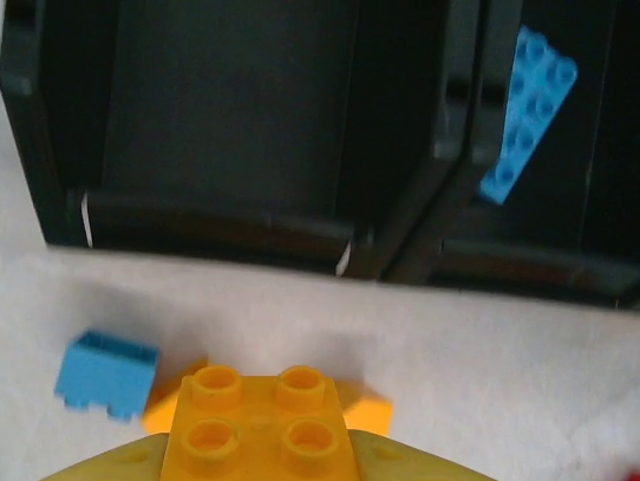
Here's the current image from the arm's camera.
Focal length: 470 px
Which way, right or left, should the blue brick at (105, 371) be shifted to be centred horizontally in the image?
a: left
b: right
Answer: b
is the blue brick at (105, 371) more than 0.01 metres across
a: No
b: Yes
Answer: b
